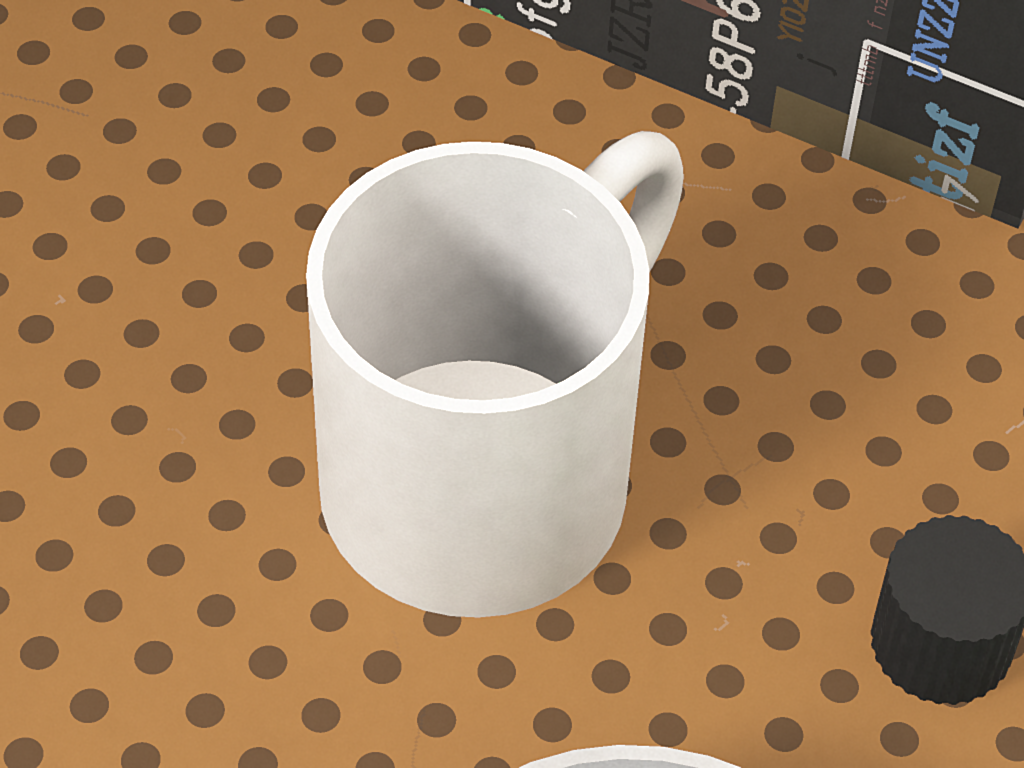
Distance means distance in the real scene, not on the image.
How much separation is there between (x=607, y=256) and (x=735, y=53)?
0.11 metres

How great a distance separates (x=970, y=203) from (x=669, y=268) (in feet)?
0.24

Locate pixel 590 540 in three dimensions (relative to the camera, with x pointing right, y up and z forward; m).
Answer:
(0.017, -0.033, 0.577)

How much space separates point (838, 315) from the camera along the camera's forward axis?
631mm

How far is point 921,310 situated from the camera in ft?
2.08

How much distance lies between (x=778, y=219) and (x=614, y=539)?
9.9 cm

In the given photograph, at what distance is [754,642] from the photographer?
580 mm

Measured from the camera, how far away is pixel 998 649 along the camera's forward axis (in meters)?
0.56

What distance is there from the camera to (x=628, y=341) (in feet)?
1.74

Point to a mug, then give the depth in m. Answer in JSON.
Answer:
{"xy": [483, 322], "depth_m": 0.604}

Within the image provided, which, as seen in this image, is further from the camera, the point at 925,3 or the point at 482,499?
the point at 925,3

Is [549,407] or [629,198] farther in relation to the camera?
[629,198]

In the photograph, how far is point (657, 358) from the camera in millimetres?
623

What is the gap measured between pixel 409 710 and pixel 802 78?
0.18m

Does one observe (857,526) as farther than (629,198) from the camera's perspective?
No

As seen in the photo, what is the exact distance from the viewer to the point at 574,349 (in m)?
0.60

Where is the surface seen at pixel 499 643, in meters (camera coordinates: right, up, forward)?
(-0.003, -0.055, 0.578)

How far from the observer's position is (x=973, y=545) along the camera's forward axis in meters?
0.56
